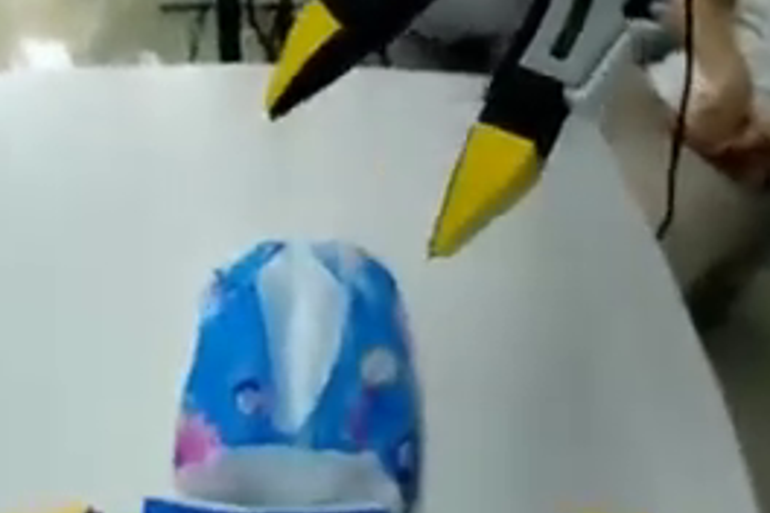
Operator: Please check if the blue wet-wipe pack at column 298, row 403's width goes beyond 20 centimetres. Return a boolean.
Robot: false
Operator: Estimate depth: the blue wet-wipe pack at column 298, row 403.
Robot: 24.5 centimetres
